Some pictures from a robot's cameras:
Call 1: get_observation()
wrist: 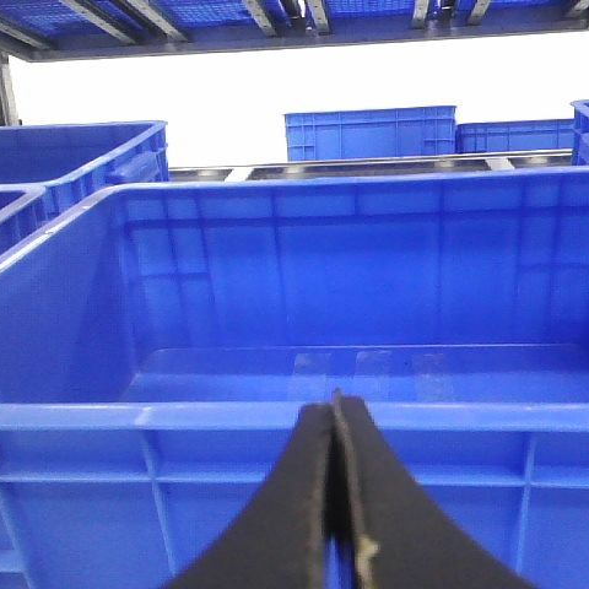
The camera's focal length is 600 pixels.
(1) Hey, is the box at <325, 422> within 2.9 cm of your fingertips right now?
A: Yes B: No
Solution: A
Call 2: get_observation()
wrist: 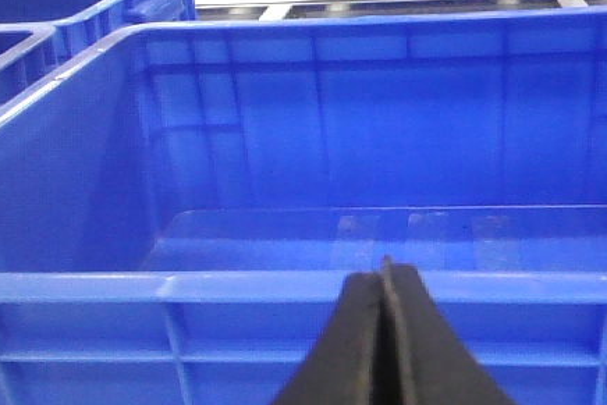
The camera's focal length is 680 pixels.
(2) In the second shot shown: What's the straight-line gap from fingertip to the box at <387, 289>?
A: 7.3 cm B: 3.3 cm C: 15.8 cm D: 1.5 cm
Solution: D
